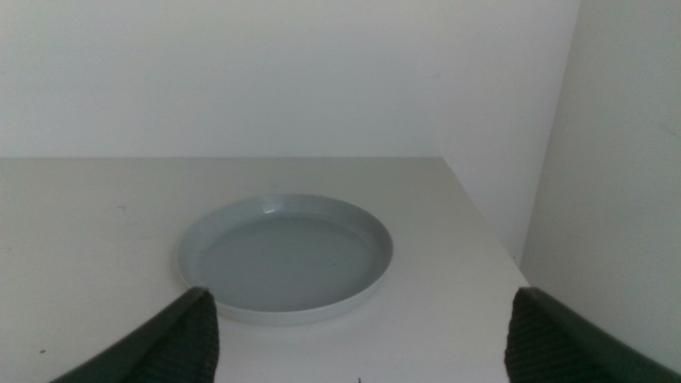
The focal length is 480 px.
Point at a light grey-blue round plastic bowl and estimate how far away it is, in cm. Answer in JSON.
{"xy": [287, 253], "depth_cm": 43.9}
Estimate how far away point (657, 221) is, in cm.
44.6
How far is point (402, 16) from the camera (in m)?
0.571
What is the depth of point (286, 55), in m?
0.582
